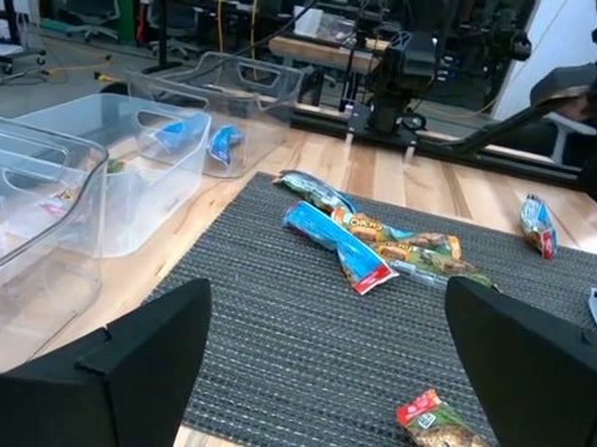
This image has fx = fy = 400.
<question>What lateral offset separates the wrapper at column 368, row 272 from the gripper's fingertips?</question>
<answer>It comes to 5.4 centimetres right.</answer>
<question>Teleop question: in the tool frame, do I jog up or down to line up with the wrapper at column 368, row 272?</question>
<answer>Go down.</answer>
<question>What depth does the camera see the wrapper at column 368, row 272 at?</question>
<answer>It's 35.5 centimetres away.</answer>
